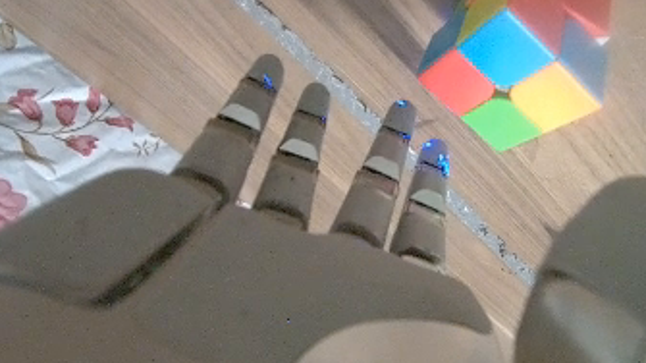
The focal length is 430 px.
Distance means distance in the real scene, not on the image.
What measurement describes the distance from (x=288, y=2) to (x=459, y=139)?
4.93 inches

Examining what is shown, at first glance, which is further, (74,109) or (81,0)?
(74,109)

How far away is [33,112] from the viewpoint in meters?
0.428

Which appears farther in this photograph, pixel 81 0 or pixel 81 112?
pixel 81 112

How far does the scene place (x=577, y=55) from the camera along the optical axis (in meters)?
0.132

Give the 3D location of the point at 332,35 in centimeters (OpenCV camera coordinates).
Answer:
(0.6, -7.6, 23.8)

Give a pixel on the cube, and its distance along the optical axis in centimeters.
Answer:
[517, 37], 12.8 centimeters

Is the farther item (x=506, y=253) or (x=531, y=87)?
(x=506, y=253)

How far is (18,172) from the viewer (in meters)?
0.417

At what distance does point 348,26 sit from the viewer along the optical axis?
0.227 meters

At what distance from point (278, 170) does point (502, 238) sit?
25.7 cm

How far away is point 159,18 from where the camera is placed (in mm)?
304

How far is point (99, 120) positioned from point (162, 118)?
2.72 inches

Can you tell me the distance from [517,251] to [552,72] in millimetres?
228

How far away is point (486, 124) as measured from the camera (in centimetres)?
16.4

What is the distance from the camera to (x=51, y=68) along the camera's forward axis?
438 mm

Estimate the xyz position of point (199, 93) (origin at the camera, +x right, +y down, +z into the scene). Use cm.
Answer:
(-9.6, -6.7, 36.1)

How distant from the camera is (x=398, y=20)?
0.682 feet
